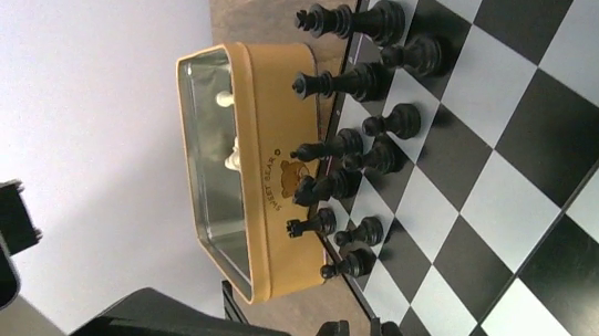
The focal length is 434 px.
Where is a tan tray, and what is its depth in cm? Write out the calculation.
Position in the image: (266, 146)
Opposite edges: (244, 43), (262, 301)
Span in pixels = √((262 - 244)² + (301 - 43)²) = 259 px
Actual span ≈ 17.3 cm
Depth = focal length × actual span / span in pixels = 434 × 17.3 / 259 = 29.0 cm
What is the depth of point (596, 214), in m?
0.12
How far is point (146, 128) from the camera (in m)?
0.54
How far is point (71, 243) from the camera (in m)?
0.54
